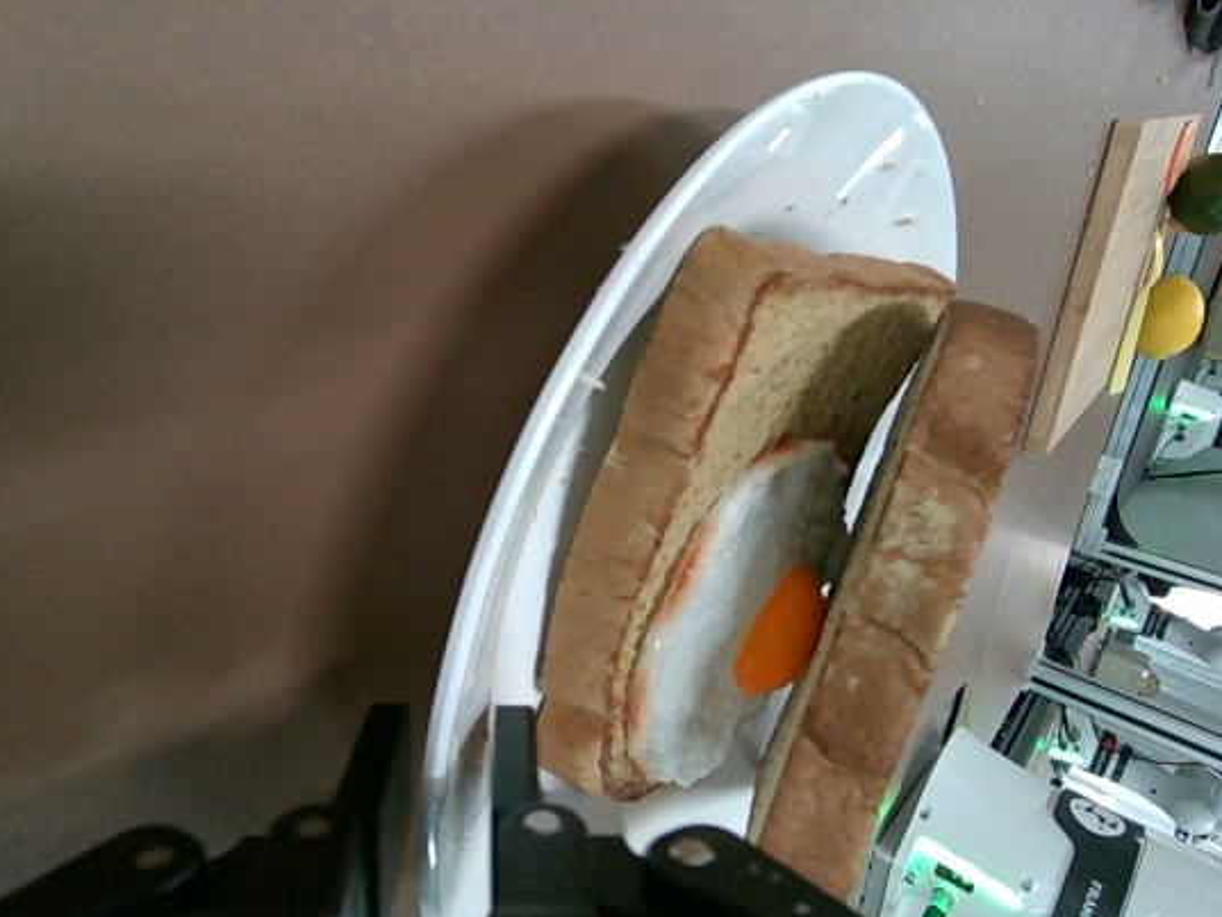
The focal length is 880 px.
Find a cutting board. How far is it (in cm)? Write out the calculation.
Pixel: (1125, 215)
Edges: (1047, 450), (1157, 120)
Span in the image = √((1157 − 1047)² + (450 − 120)²) = 348 px
True span ≈ 24.6 cm
Depth = focal length × true span ÷ span in the image = 880 × 24.6 ÷ 348 = 62.2 cm
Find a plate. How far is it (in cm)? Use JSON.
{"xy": [836, 164], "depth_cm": 18.9}
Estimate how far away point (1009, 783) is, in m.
0.696
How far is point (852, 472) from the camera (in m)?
0.224
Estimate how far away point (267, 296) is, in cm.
12.4
